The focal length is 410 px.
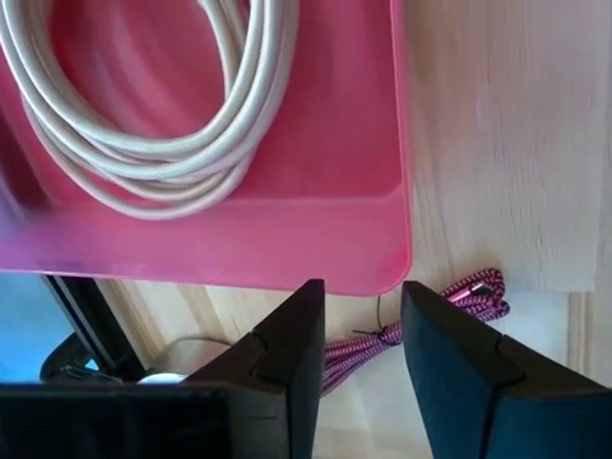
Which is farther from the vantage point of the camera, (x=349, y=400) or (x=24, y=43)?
(x=349, y=400)

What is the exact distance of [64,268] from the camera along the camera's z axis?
212 millimetres

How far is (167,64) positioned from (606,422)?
0.733ft

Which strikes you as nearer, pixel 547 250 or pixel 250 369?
pixel 250 369

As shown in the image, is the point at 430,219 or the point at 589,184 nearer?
the point at 589,184

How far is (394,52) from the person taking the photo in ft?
0.526

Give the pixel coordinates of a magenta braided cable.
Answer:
[482, 307]

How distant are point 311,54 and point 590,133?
12.3 cm

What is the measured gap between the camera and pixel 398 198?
0.201m

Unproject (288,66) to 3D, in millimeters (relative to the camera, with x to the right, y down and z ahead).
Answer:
(-6, -62, 159)

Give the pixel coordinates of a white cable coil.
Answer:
(140, 115)

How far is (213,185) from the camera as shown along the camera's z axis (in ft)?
0.693

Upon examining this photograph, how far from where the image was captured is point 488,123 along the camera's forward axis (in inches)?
6.79

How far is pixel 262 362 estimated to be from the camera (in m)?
0.063

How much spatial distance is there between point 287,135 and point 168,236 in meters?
0.083

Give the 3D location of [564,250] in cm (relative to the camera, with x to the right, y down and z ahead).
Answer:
(12.1, 1.0, 18.5)

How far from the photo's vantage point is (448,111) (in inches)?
6.94

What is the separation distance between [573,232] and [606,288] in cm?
3.4

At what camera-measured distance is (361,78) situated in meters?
0.183
